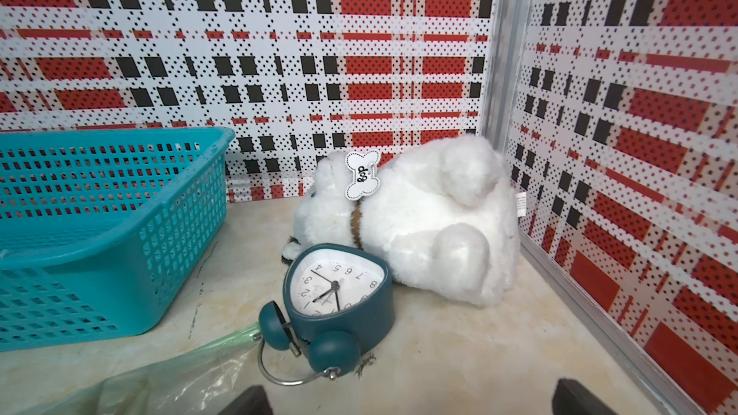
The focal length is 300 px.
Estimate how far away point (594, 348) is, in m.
0.258
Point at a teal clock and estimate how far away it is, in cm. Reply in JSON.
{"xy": [337, 285], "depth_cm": 24.0}
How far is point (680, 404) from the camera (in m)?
0.245
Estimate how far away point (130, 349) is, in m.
0.246
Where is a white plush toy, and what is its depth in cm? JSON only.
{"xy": [431, 221], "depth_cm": 25.0}
